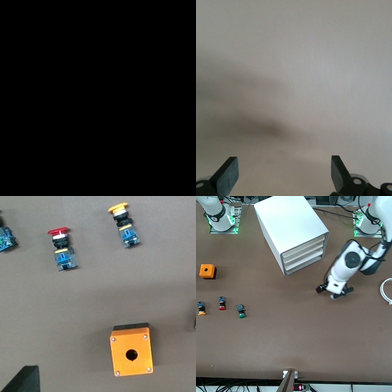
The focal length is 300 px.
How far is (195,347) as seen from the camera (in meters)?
0.590

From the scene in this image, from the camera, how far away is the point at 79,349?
63.0cm

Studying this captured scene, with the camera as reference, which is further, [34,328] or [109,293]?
[34,328]

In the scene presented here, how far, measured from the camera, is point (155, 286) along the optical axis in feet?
1.891

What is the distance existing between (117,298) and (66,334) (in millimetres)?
127

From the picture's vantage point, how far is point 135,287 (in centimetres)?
58.3

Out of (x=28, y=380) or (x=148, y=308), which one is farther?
(x=148, y=308)

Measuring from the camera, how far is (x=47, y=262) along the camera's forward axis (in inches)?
23.66

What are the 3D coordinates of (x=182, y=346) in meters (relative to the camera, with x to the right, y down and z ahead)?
(0.172, 0.107, 0.594)

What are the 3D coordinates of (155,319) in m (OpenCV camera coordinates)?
(0.116, 0.052, 0.591)

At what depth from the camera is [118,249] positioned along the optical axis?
22.53 inches

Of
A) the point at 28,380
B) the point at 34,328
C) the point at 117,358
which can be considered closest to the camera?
the point at 28,380

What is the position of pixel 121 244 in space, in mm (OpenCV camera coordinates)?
(45, -95, 569)

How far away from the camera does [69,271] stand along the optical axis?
0.597 metres

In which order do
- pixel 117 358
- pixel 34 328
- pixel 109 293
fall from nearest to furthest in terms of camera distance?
pixel 117 358, pixel 109 293, pixel 34 328

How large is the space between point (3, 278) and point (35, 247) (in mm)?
90

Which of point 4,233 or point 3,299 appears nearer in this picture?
point 4,233

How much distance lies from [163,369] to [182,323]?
0.105 m

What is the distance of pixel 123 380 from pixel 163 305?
0.177 meters

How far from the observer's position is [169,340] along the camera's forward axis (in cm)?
59.5

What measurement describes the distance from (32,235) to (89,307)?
17.8 cm

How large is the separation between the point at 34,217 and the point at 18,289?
14.6 cm

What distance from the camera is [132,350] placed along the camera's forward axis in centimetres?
55.5
